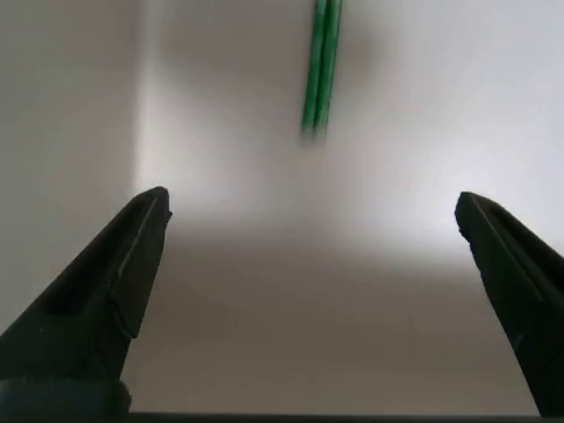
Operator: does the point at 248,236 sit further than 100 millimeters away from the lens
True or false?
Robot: true
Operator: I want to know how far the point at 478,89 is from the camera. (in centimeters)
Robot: The camera is 21.5 centimeters from the point at 478,89.
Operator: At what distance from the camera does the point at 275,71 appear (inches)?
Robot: 8.8 inches, roughly.
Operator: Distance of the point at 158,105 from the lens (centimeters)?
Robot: It's about 23.6 centimeters away.
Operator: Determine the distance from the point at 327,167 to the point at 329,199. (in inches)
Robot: It comes to 0.8 inches.
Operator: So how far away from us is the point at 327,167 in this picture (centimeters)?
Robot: 23.6 centimeters.
